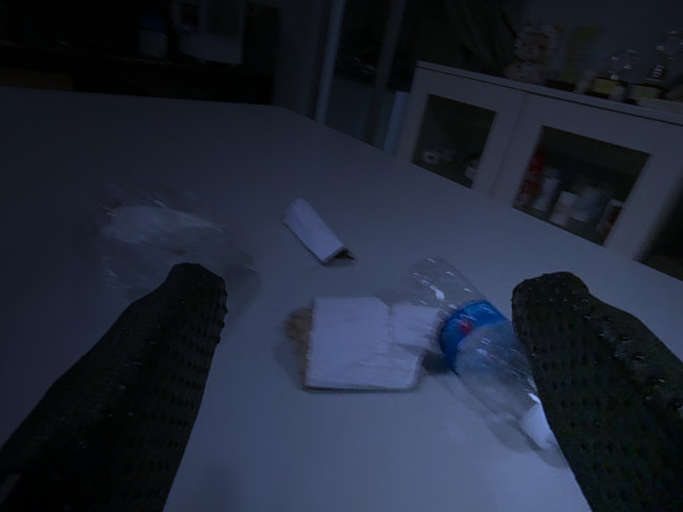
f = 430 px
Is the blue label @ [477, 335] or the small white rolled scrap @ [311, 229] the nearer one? blue label
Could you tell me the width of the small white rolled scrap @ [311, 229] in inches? 1.2
